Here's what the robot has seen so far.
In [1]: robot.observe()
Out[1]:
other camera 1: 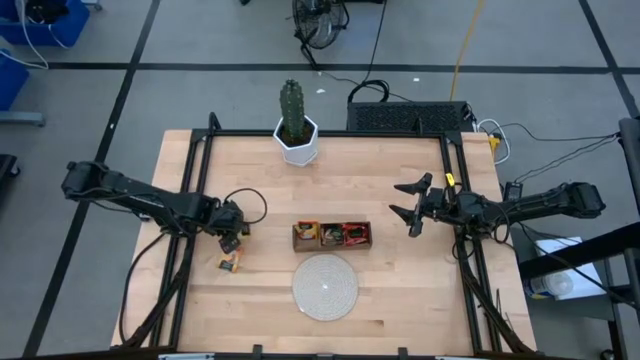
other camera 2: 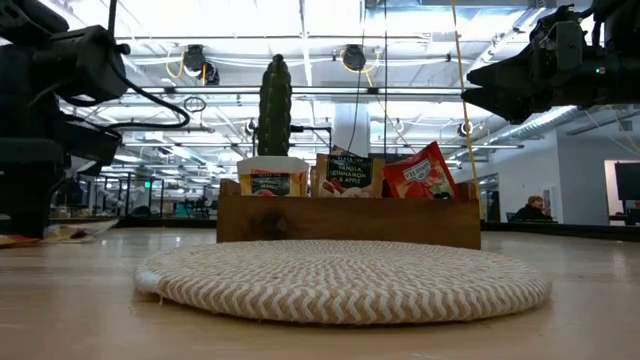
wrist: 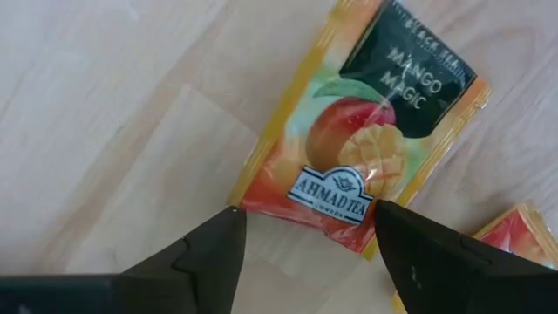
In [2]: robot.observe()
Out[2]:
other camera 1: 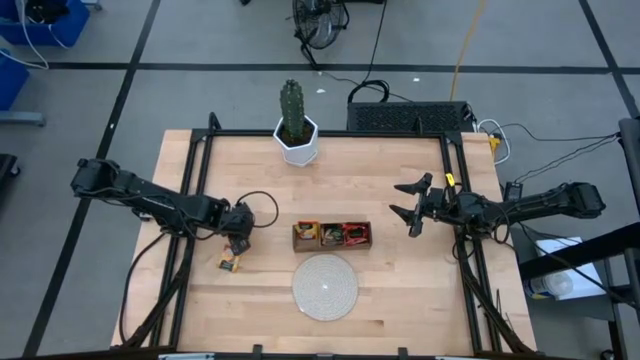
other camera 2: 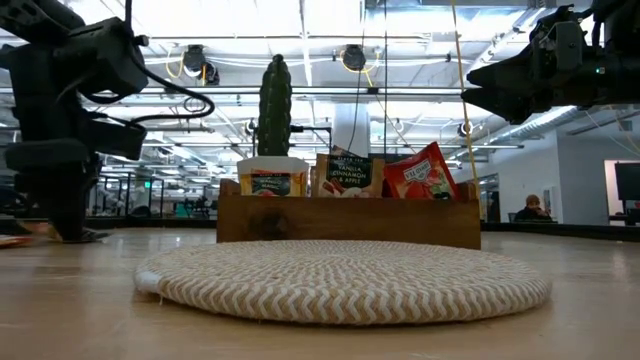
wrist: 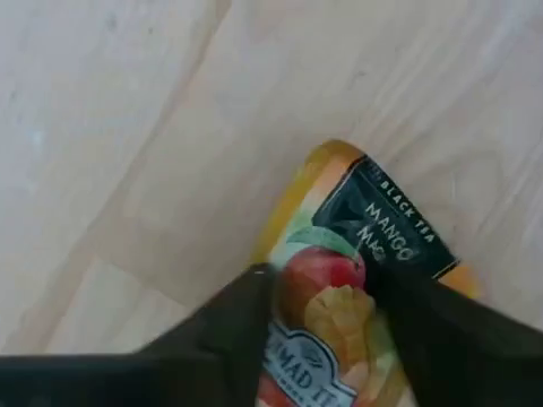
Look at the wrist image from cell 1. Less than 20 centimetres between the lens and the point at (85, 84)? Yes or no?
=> yes
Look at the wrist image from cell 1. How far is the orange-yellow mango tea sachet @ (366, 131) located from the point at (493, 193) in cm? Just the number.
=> 5.3
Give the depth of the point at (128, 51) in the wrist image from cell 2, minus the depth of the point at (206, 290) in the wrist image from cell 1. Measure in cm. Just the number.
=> 2.1
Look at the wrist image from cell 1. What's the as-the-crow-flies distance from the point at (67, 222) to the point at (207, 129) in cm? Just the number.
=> 6.0
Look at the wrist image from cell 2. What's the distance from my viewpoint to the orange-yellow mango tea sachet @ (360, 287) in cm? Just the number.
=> 8.7
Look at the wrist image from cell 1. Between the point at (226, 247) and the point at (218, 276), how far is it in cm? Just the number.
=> 0.8
